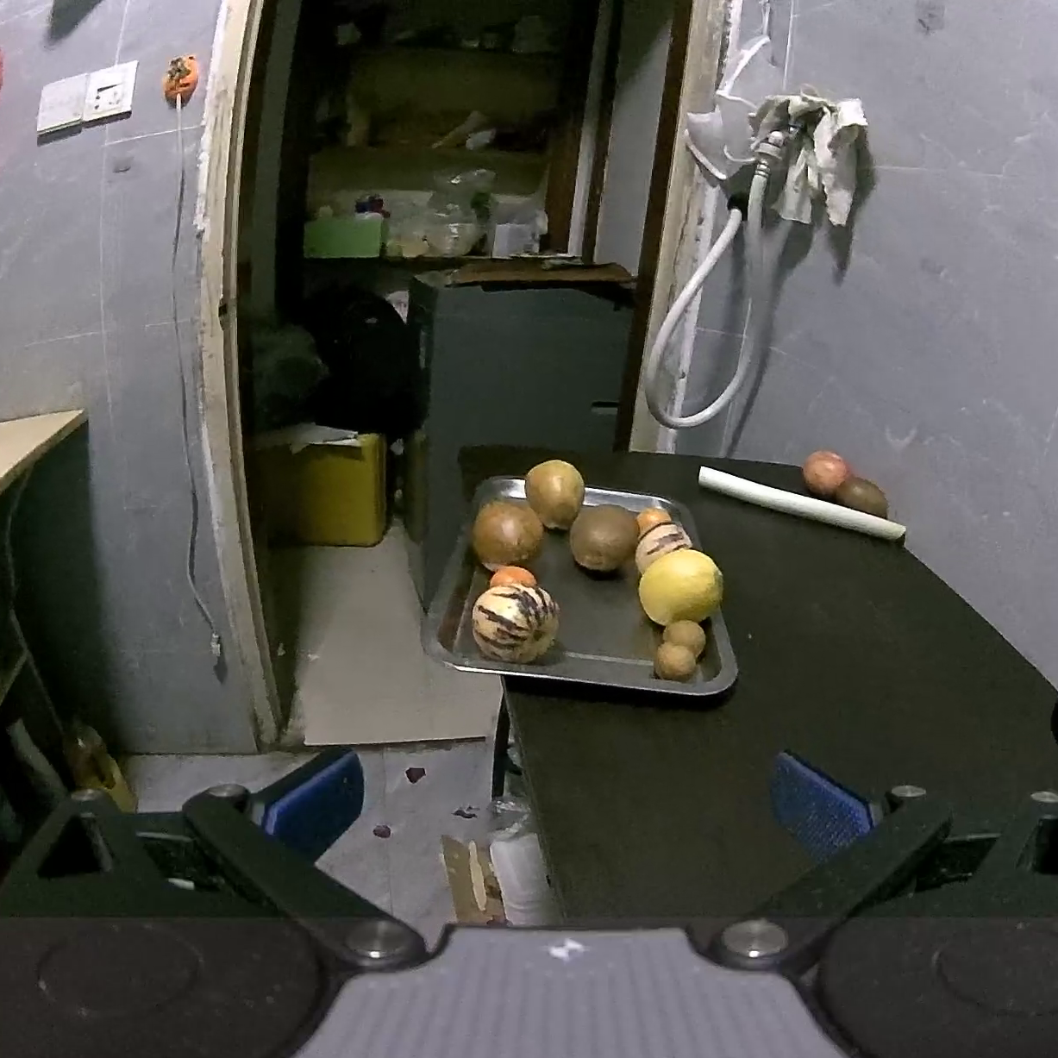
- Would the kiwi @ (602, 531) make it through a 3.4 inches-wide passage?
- yes
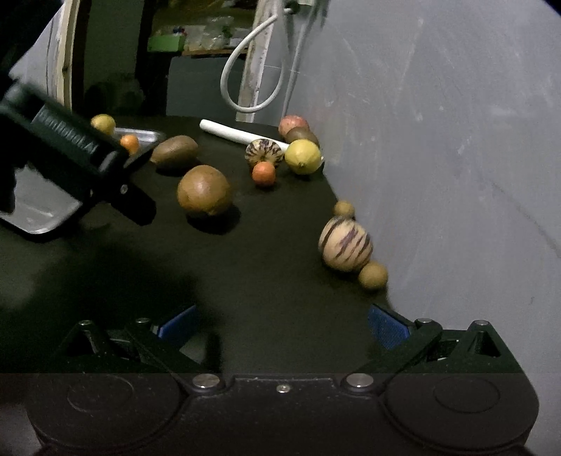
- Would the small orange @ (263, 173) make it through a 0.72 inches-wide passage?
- no
